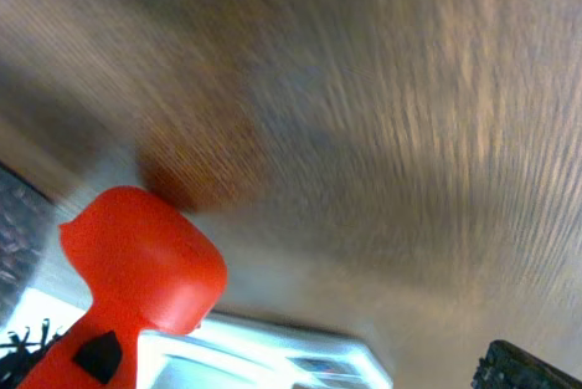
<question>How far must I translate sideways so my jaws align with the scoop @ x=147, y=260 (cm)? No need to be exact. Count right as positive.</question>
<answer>-5</answer>
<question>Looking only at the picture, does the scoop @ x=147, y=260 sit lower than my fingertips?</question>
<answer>no</answer>
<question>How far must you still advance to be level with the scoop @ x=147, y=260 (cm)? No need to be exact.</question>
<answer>4</answer>
